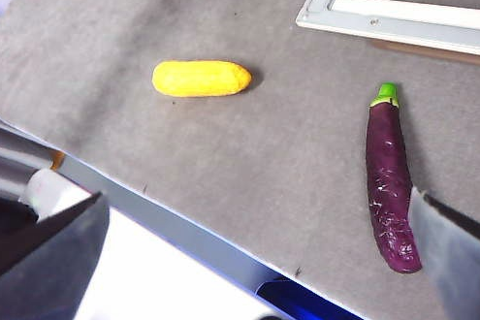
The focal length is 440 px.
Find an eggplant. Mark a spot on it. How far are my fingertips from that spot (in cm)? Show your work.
Where the fingertips would meet: pixel (269, 222), depth ≈ 12.3 cm
Eggplant: pixel (391, 178), depth ≈ 35.2 cm
Ahead = object depth - fingertip depth = 35.2 - 12.3 = 22.9 cm
Right of the fingertips ≈ 10.0 cm
Down from the fingertips ≈ 1.9 cm
Distance = √(ahead² + right² + down²) = √(22.9² + 10.0² + 1.9²) = 25.1 cm
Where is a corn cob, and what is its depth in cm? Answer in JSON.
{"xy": [202, 77], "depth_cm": 49.0}
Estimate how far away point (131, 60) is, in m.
0.616
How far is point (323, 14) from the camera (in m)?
0.456
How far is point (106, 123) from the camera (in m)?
0.592
